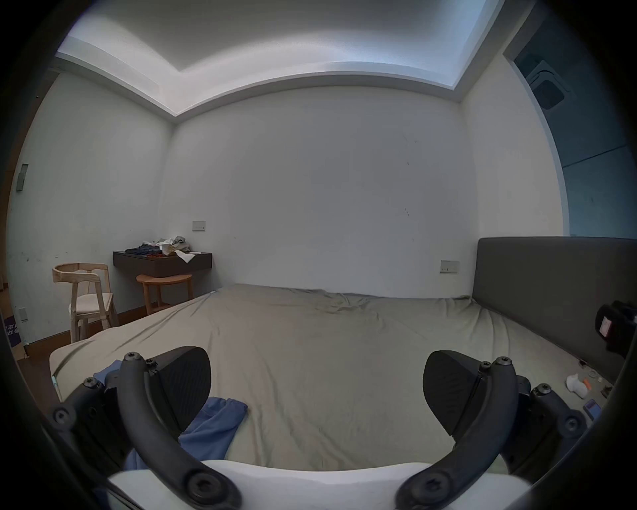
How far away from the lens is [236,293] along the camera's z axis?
126.5cm

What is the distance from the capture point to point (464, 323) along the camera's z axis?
78.9 centimetres

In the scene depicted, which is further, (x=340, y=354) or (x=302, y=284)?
(x=302, y=284)

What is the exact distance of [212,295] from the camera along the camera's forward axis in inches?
44.99

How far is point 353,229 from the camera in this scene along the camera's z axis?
4.541ft

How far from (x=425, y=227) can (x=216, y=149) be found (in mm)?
2042

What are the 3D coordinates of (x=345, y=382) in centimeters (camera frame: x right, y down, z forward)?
(7.6, 36.3, 45.8)

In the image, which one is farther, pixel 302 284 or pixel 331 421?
pixel 302 284

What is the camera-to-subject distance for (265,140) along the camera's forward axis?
4.747 feet

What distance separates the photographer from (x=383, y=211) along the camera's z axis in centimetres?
133.9

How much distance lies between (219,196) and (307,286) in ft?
3.771

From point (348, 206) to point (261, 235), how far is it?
0.734 meters

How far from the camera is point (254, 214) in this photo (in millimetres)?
1496

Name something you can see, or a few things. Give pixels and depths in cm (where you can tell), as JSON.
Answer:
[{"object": "round table", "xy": [165, 280], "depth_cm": 99.6}, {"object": "wooden chair", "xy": [88, 302]}, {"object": "crumpled blue shirt", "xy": [213, 428]}]

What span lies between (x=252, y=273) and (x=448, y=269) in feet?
5.270

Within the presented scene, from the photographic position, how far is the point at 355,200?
136.8 centimetres

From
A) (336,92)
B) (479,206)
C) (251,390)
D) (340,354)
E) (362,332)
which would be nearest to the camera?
(251,390)

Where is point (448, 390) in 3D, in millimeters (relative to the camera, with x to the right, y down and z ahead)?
(56, 59, 56)
